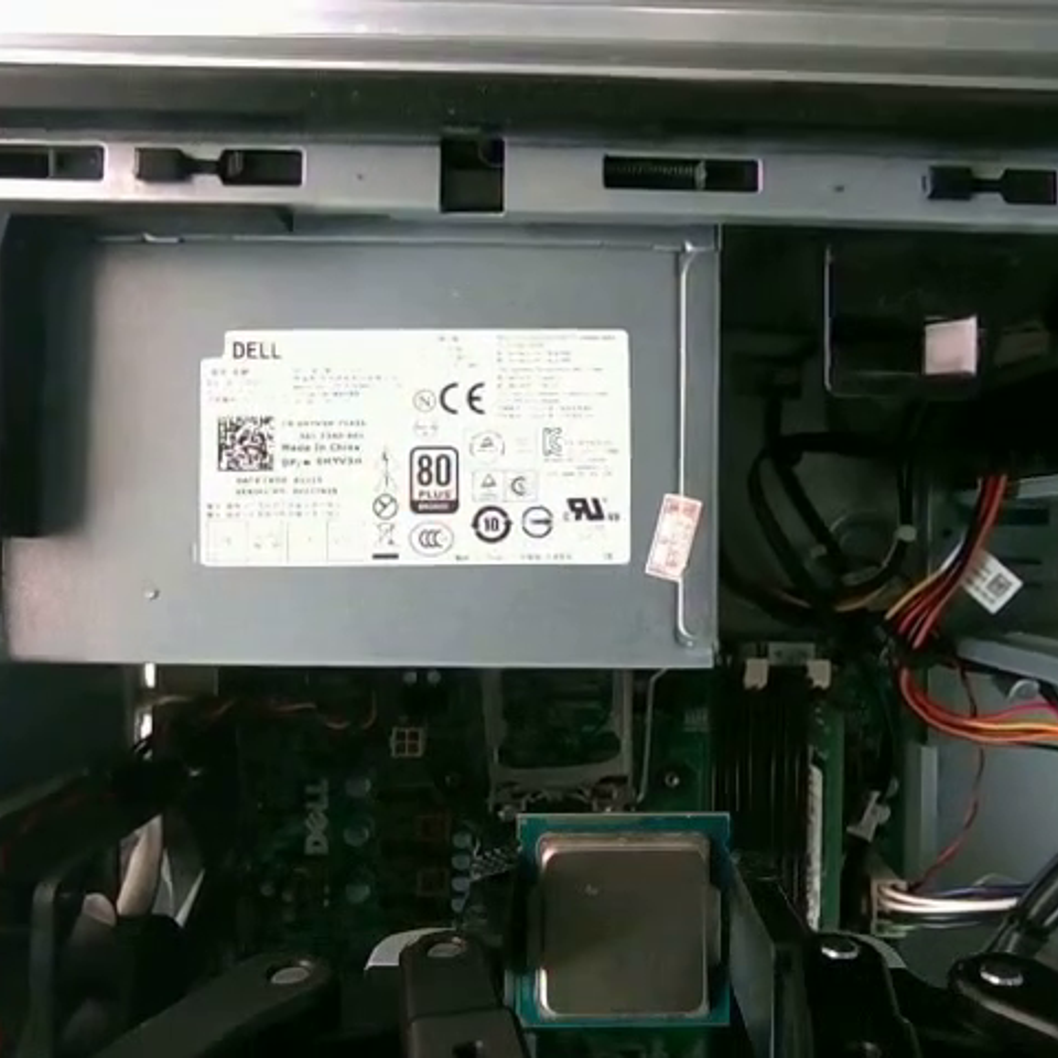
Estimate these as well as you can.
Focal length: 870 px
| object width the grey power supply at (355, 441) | 7.8 cm |
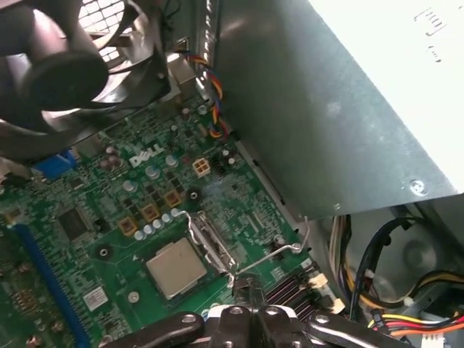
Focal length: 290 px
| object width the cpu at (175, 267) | 3.4 cm |
